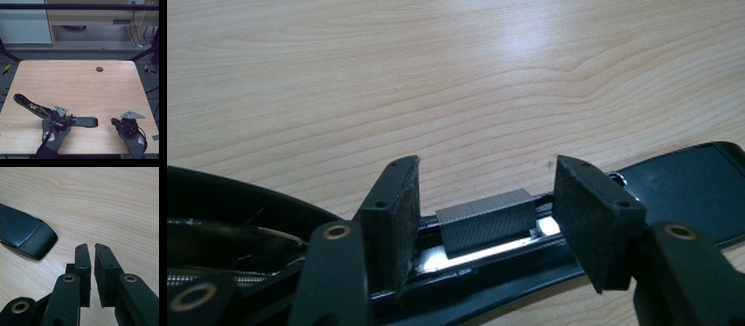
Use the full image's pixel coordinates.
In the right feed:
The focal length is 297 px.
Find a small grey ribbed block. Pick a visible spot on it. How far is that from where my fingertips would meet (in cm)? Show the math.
Where the fingertips would meet: pixel (481, 182), depth: about 11.4 cm
Small grey ribbed block: pixel (487, 221), depth: about 10.5 cm
Ahead = object depth - fingertip depth = 10.5 - 11.4 = -0.9 cm
Right of the fingertips: about 0.2 cm
Down from the fingertips: about 1.4 cm
Distance = sqrt(ahead^2 + right^2 + down^2) = sqrt((-0.9)^2 + 0.2^2 + 1.4^2) = 1.7 cm
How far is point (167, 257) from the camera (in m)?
0.076
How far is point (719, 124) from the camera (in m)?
0.180
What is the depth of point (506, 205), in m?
0.105
